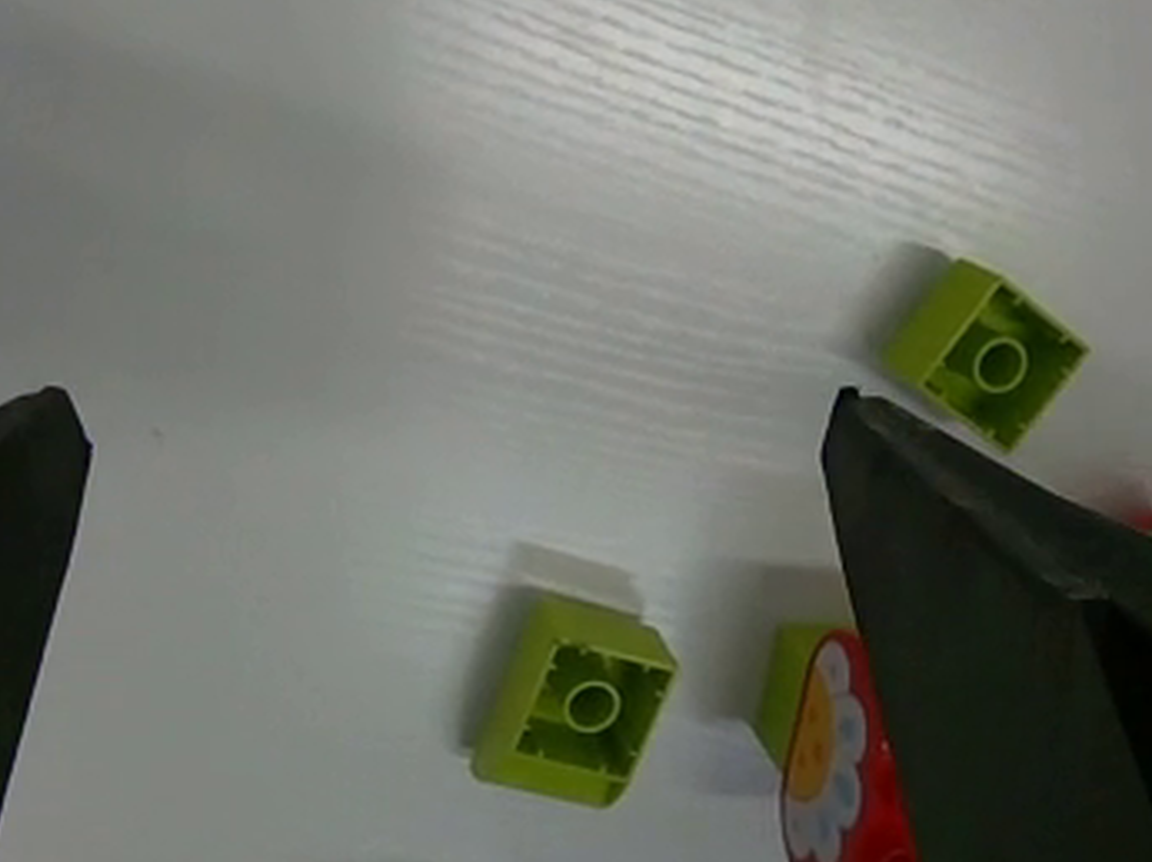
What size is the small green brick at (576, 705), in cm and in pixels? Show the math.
Actual span ≈ 4.5 cm
Opposite edges: (542, 792), (615, 610)
Span in pixels = √((615 − 542)² + (792 − 610)²) = 196 px
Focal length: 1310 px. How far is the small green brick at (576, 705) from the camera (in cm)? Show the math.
Distance = focal length × actual span / span in pixels = 1310 × 4.5 / 196 = 30.1 cm
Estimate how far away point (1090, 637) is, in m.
0.08
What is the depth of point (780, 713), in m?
0.32
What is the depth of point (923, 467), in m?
0.12
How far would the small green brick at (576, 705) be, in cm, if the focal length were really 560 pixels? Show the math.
Distance = focal length × actual span / span in pixels = 560 × 4.5 / 196 = 12.9 cm
